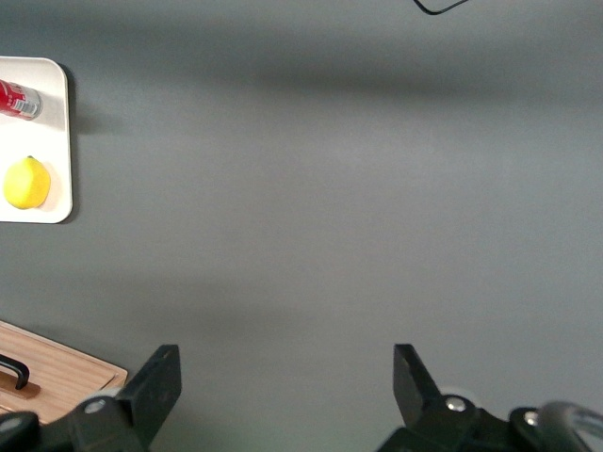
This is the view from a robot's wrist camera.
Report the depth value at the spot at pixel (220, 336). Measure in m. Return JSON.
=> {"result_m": 0.635}
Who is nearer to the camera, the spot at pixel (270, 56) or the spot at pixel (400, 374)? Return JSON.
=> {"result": "spot at pixel (400, 374)"}
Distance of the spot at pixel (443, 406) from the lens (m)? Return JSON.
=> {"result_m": 0.102}
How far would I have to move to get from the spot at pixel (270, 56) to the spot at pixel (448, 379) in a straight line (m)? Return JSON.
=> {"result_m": 0.632}
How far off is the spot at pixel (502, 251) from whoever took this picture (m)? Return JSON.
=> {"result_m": 0.619}
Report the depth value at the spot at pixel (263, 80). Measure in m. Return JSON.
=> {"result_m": 0.576}
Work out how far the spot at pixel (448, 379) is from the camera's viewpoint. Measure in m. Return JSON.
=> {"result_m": 0.680}
